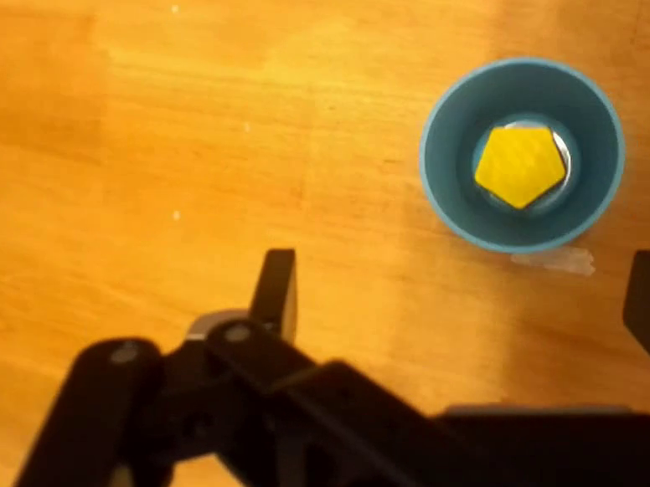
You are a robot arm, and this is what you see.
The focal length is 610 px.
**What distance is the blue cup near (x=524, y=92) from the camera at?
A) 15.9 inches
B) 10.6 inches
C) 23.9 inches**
B

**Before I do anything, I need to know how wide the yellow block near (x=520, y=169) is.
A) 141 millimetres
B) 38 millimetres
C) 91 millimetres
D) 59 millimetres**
B

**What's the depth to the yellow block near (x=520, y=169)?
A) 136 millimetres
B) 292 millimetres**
B

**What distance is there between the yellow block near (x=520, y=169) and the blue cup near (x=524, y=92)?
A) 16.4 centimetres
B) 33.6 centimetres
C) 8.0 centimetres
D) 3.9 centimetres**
D

